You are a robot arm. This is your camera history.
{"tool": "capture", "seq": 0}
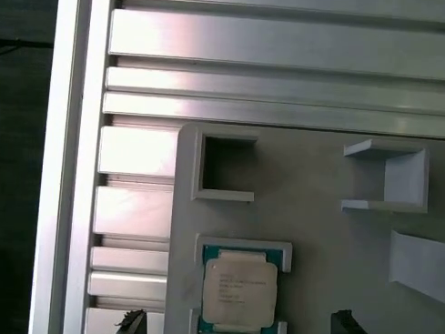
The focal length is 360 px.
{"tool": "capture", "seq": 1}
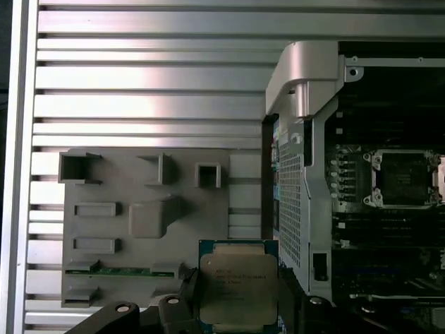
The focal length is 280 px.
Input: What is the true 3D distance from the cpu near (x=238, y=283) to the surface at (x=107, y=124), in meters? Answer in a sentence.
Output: The estimated distance from the surface at (x=107, y=124) to the cpu near (x=238, y=283) is 0.309 m.
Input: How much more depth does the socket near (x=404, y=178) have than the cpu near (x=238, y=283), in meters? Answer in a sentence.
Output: The front-to-back separation from the cpu near (x=238, y=283) back to the socket near (x=404, y=178) is 0.200 m.
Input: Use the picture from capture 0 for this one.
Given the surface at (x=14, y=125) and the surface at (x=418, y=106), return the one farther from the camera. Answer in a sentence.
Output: Of the surface at (x=14, y=125) and the surface at (x=418, y=106), the one with the larger depth is the surface at (x=14, y=125).
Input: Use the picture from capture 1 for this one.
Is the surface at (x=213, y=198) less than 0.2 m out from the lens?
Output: no
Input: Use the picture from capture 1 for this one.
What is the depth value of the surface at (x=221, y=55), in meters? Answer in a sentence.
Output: The surface at (x=221, y=55) appears at a camera distance of 0.385 m.
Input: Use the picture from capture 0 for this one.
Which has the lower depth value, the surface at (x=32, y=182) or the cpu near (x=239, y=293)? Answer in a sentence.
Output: Weighing the surface at (x=32, y=182) against the cpu near (x=239, y=293) for camera distance, the nearer is the cpu near (x=239, y=293).
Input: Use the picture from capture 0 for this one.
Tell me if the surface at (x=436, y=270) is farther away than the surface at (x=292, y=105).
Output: no
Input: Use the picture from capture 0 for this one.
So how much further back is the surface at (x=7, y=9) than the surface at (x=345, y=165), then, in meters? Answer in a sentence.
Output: The camera's distance to the surface at (x=7, y=9) is greater than its distance to the surface at (x=345, y=165) by 0.868 m.
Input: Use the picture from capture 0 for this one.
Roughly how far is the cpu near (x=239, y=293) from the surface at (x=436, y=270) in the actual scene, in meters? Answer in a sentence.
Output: The distance of the cpu near (x=239, y=293) from the surface at (x=436, y=270) is about 0.107 m.
